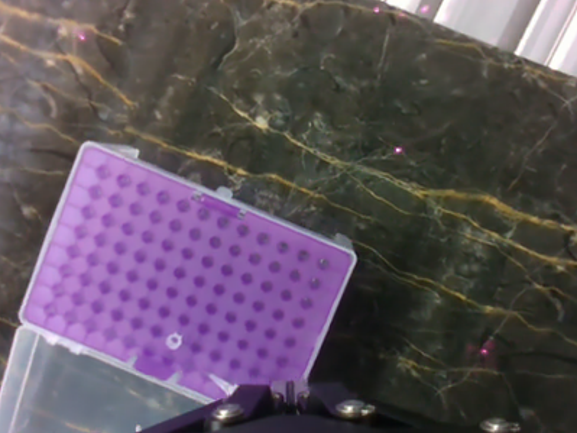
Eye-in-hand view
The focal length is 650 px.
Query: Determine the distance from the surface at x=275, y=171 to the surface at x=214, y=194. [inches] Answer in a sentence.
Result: The 3D distance between the surface at x=275, y=171 and the surface at x=214, y=194 comes to 2.0 inches.
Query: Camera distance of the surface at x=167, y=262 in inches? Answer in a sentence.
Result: The surface at x=167, y=262 lies at roughly 10.8 inches from the camera.
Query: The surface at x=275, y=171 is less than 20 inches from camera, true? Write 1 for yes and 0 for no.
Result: 1
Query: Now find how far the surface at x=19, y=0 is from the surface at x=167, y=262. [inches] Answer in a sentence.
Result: The vector from the surface at x=167, y=262 to the surface at x=19, y=0 has a length of 5.8 inches.
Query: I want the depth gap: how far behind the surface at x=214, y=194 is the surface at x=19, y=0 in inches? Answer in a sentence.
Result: From the viewpoint, the surface at x=19, y=0 is farther than the surface at x=214, y=194 by approximately 1.7 inches.
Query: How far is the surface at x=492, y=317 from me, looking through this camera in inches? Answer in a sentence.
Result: Relative to the camera, the surface at x=492, y=317 sits at a depth of 12.2 inches.
